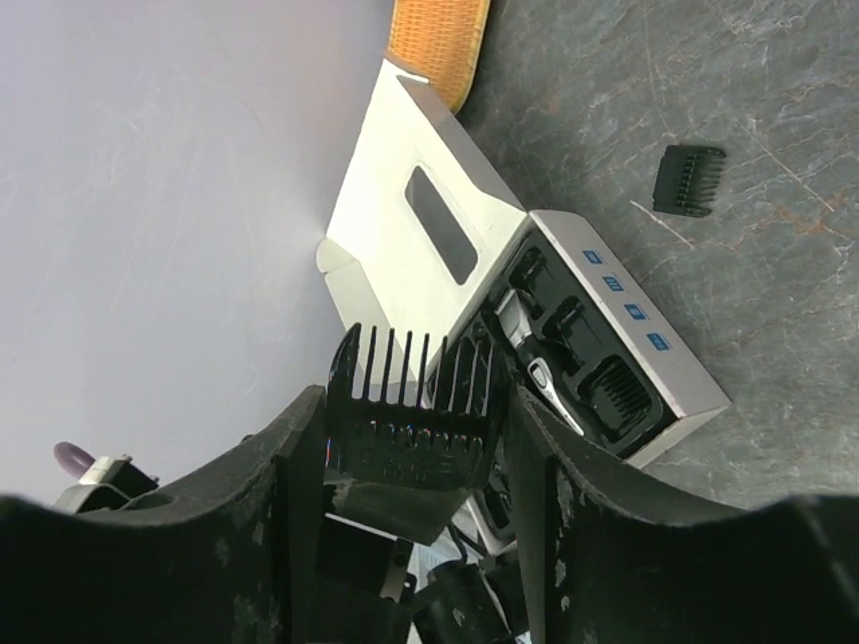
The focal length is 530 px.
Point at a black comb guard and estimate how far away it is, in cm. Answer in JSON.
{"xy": [690, 168], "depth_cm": 37.5}
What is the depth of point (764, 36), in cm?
33.8
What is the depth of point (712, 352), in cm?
38.1
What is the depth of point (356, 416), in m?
0.116
